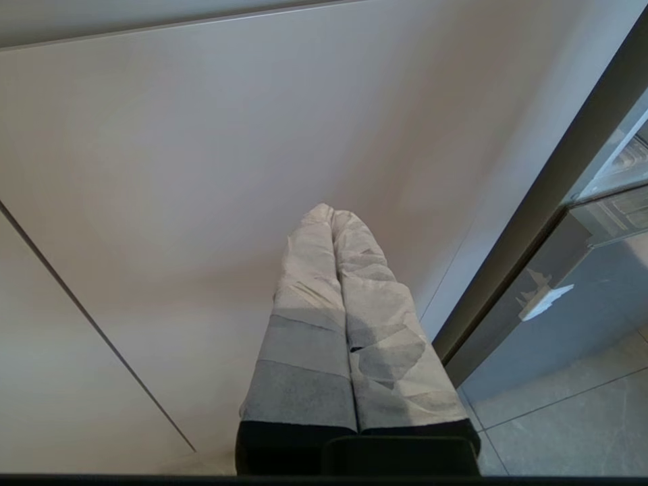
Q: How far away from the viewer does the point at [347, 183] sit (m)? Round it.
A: Estimated at 0.38 m.
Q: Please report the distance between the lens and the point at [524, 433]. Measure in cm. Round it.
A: Approximately 114 cm.
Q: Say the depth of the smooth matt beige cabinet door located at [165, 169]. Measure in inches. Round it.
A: The depth is 12 in.
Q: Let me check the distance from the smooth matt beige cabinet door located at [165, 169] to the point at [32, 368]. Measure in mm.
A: 325 mm
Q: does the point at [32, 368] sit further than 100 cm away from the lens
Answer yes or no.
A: no
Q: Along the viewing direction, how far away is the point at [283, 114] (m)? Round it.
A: Approximately 0.30 m.
